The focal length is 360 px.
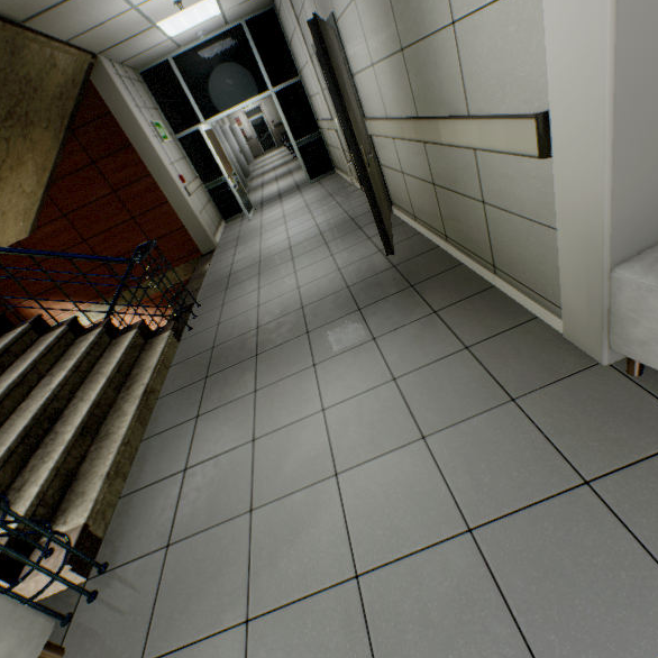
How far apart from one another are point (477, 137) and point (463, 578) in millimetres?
2113

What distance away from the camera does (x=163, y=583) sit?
182cm

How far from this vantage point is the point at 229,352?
348 centimetres

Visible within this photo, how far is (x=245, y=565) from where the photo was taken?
1717 millimetres

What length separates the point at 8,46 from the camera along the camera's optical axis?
3.74 metres

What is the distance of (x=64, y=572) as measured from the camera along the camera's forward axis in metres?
1.96

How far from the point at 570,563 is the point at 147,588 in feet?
6.26

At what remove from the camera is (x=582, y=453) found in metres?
1.50

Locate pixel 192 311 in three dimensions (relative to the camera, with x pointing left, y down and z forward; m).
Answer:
(1.70, -0.22, 4.54)

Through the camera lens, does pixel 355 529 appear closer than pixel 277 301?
Yes

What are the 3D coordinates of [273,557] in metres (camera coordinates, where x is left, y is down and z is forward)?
(0.26, 1.07, 1.69)

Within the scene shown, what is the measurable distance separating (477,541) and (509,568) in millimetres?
133

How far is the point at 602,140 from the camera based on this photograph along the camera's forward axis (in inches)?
48.9

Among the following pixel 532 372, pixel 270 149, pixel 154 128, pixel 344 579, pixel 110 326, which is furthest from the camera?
pixel 270 149

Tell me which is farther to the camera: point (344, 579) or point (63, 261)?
point (63, 261)

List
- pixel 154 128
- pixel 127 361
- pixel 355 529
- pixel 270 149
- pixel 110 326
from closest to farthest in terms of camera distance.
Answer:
pixel 355 529 < pixel 127 361 < pixel 110 326 < pixel 154 128 < pixel 270 149

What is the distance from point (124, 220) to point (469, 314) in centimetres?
658

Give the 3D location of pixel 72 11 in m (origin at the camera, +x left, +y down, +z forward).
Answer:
(2.80, -3.47, 3.99)

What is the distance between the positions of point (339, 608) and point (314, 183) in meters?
8.47

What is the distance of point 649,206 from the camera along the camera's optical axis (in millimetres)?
1369

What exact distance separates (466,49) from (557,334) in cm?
161

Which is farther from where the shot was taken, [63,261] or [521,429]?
[63,261]

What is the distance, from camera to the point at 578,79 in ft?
4.03
